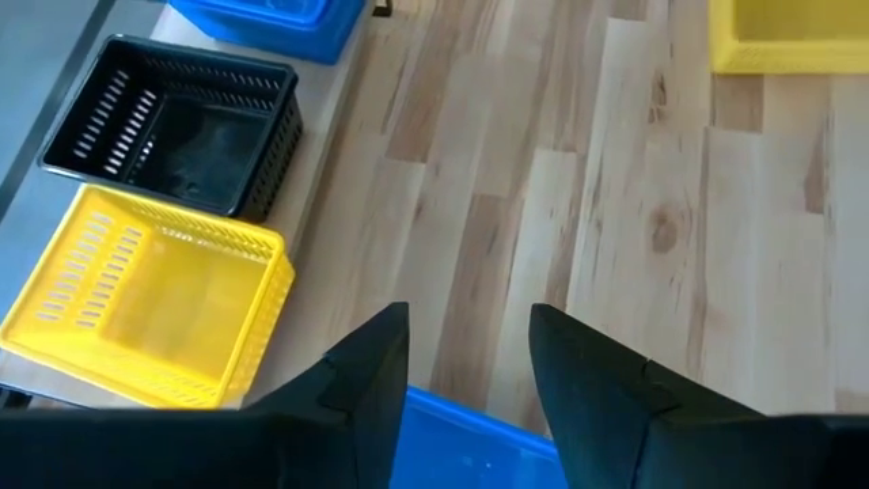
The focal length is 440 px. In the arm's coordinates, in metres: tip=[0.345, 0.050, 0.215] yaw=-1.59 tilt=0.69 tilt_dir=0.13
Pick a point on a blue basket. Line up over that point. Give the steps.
Blue basket: pixel (291, 27)
Where the gripper would land: (491, 375)
Gap right in the image ~ -0.137 m
Gap up in the image ~ 0.244 m
Image right, in the arm's axes = (cos(yaw), sin(yaw)) = (cos(-1.59), sin(-1.59)) = (-0.019, -1.000)
Image up, in the arm's axes = (-sin(yaw), cos(yaw)) = (1.000, -0.019)
Move = gap right * image right + gap up * image up = -0.137 * (-0.019, -1.000) + 0.244 * (1.000, -0.019) = (0.247, 0.132) m
Goal = tip + move = (0.345, 0.050) + (0.247, 0.132) = (0.592, 0.182) m
Distance to move = sqrt(0.247**2 + 0.132**2) = 0.280 m
Lined up already (within 0.02 m)? 0.280 >= 0.02, so no
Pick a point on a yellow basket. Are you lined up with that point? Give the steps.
Yellow basket: pixel (145, 310)
Where the gripper would land: (491, 375)
Gap right in the image ~ -0.284 m
Gap up in the image ~ 0.054 m
Image right, in the arm's axes = (cos(yaw), sin(yaw)) = (cos(-1.59), sin(-1.59)) = (-0.019, -1.000)
Image up, in the arm's axes = (-sin(yaw), cos(yaw)) = (1.000, -0.019)
Move = gap right * image right + gap up * image up = -0.284 * (-0.019, -1.000) + 0.054 * (1.000, -0.019) = (0.059, 0.283) m
Goal = tip + move = (0.345, 0.050) + (0.059, 0.283) = (0.404, 0.333) m
Distance to move = sqrt(0.059**2 + 0.283**2) = 0.289 m
Lined up (within 0.02 m)? 0.289 >= 0.02, so no
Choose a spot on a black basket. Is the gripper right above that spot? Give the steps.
Black basket: pixel (179, 133)
Where the gripper would land: (491, 375)
Gap right in the image ~ -0.253 m
Gap up in the image ~ 0.195 m
Image right, in the arm's axes = (cos(yaw), sin(yaw)) = (cos(-1.59), sin(-1.59)) = (-0.019, -1.000)
Image up, in the arm's axes = (-sin(yaw), cos(yaw)) = (1.000, -0.019)
Move = gap right * image right + gap up * image up = -0.253 * (-0.019, -1.000) + 0.195 * (1.000, -0.019) = (0.200, 0.249) m
Goal = tip + move = (0.345, 0.050) + (0.200, 0.249) = (0.545, 0.299) m
Distance to move = sqrt(0.200**2 + 0.249**2) = 0.319 m
Lined up (within 0.02 m)? 0.319 >= 0.02, so no
